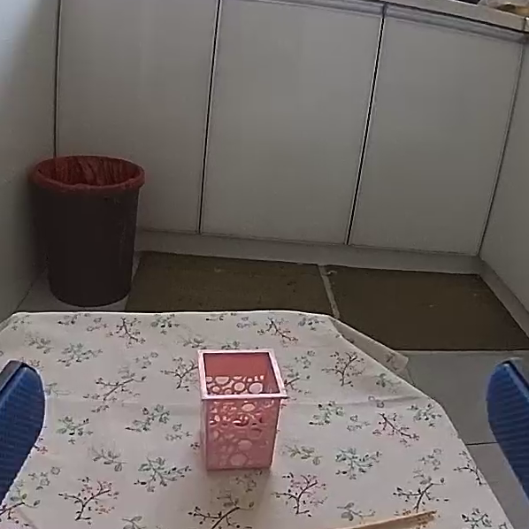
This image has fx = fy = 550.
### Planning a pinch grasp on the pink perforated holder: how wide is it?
7 cm.

